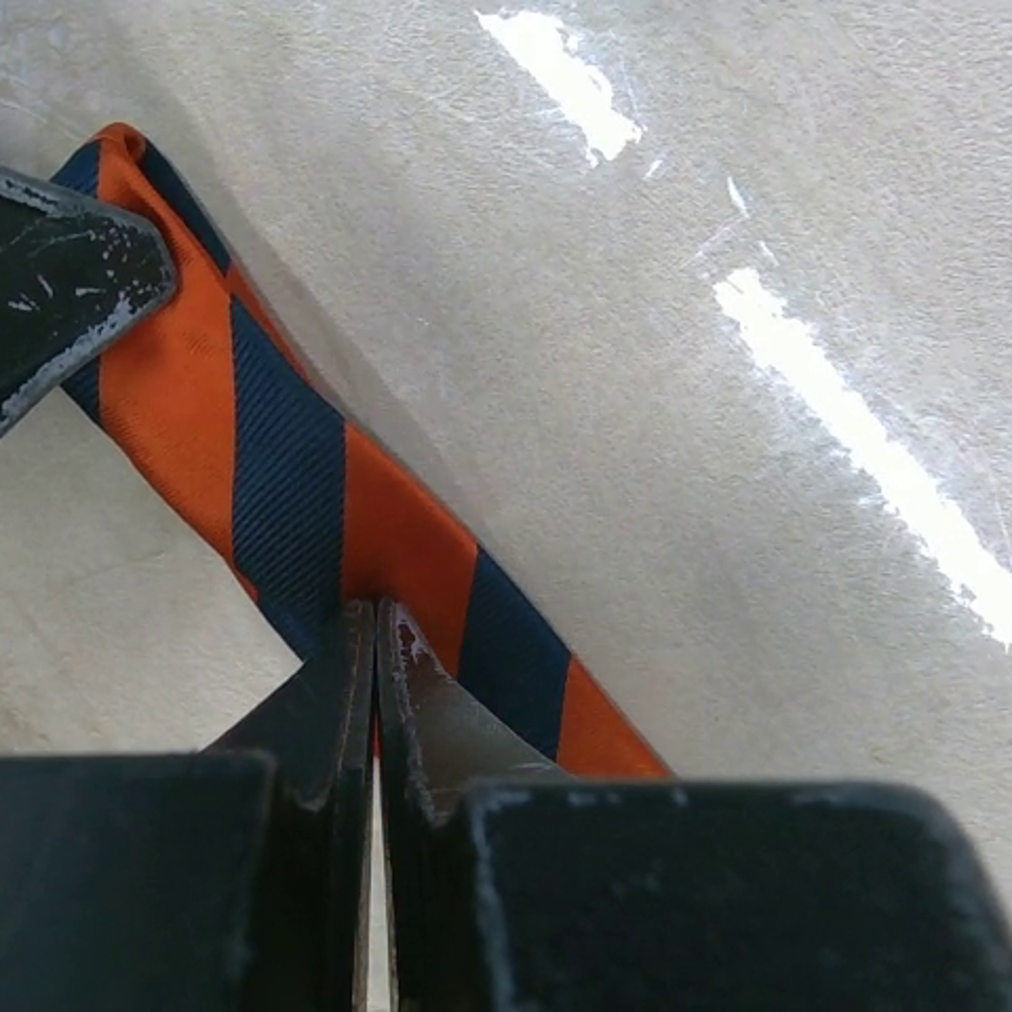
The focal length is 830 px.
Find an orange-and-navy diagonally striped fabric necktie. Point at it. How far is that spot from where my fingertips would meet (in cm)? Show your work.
Where the fingertips would meet: at (375, 618), depth ≈ 14.9 cm
Orange-and-navy diagonally striped fabric necktie: at (321, 526), depth ≈ 14.6 cm
Forward = object depth - fingertip depth = 14.6 - 14.9 = -0.3 cm
Right of the fingertips ≈ -0.9 cm
Down from the fingertips ≈ -1.7 cm
Straight-line distance = √(forward² + right² + down²) = √((-0.3)² + (-0.9)² + (-1.7)²) = 1.9 cm
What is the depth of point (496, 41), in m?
0.130
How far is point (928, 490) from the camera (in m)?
0.128
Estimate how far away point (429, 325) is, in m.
0.142
